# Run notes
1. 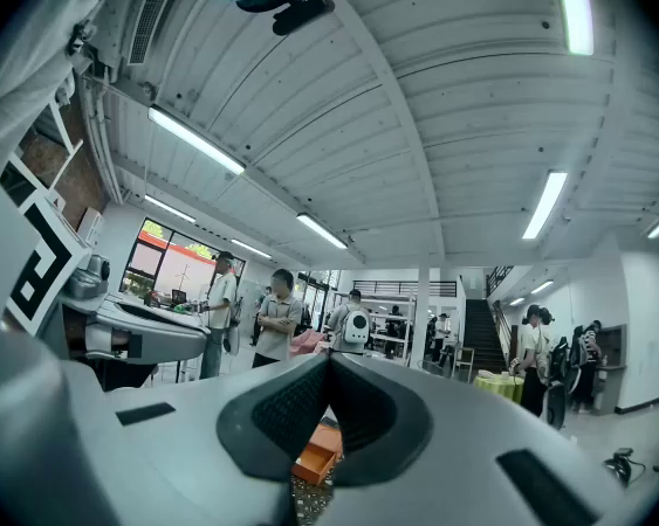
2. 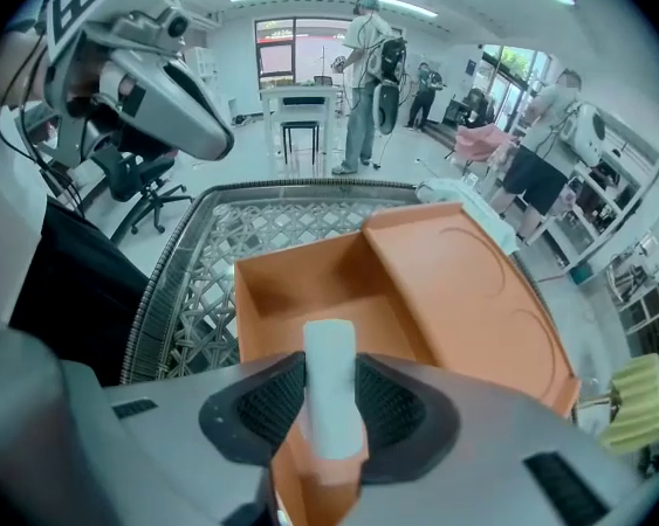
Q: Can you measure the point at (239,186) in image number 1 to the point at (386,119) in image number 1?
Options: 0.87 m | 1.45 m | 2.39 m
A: 2.39 m
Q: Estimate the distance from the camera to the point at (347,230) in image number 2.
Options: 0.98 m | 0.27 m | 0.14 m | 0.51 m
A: 0.27 m
